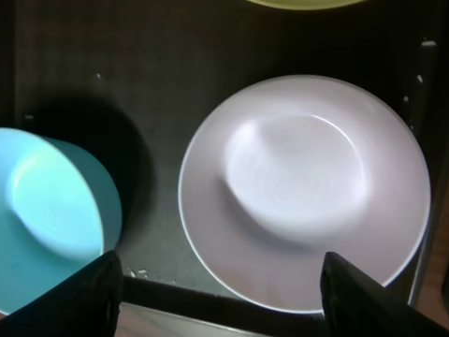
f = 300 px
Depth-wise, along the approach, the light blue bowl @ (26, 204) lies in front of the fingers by 12.5 cm.
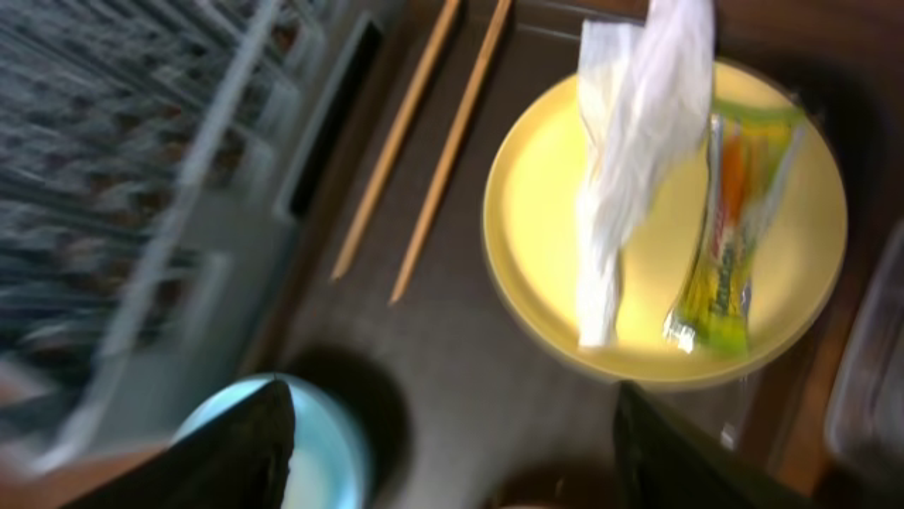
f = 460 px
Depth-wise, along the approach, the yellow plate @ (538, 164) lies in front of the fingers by 21.0 cm.
